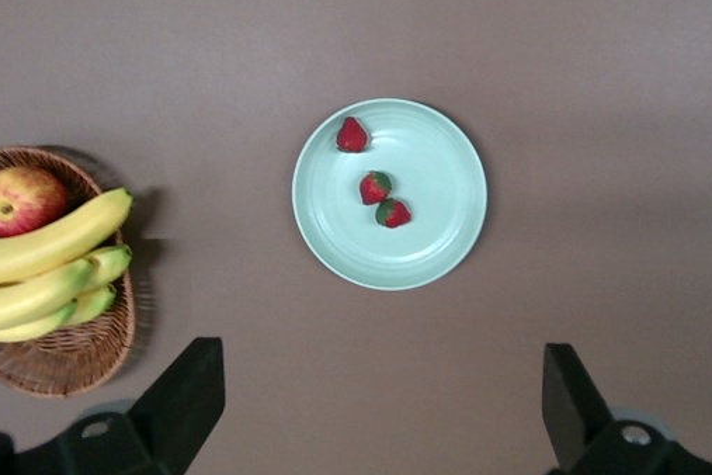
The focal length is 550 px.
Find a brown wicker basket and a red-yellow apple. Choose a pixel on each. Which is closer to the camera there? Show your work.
Brown wicker basket: at (63, 352), depth ≈ 61.7 cm
Red-yellow apple: at (18, 201), depth ≈ 52.9 cm
Depths: 52.9 < 61.7
Closer to the camera: red-yellow apple
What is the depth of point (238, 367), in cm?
61.8
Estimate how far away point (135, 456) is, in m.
0.098
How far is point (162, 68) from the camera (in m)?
0.575
